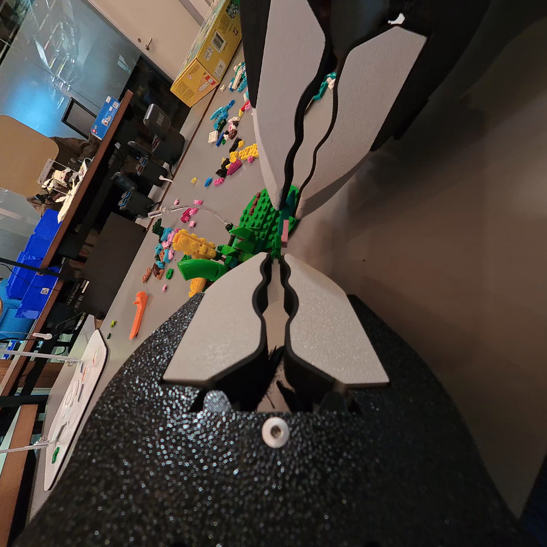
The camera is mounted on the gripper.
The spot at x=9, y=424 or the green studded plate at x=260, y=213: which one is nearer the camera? Looks like the green studded plate at x=260, y=213.
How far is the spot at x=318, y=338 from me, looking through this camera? Approximately 7.6 cm.
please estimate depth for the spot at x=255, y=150 26.9 cm.
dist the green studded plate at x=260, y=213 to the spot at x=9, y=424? My estimate is 231.0 cm.
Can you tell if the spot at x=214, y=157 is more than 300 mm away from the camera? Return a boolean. true
